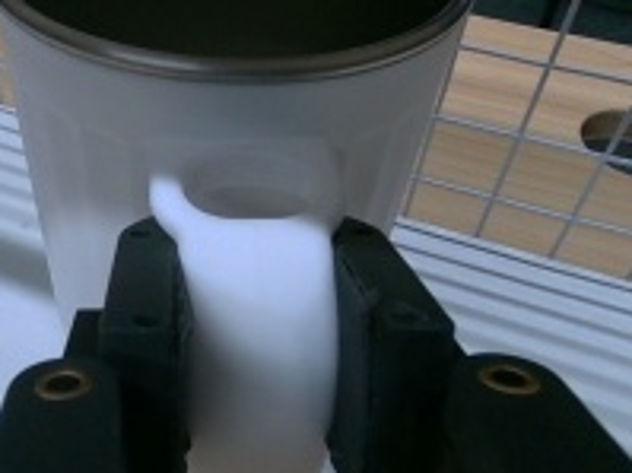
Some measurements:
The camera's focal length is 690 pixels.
Question: Camera-wise, the spot at (39, 328) or the spot at (551, 90), which is closer?
Answer: the spot at (39, 328)

Question: Between the spot at (614, 11) and the spot at (404, 392), which is at greater depth?
Answer: the spot at (614, 11)

Question: Work out how far the spot at (439, 395) is from the camera's viewpoint.
Answer: 7.6 cm

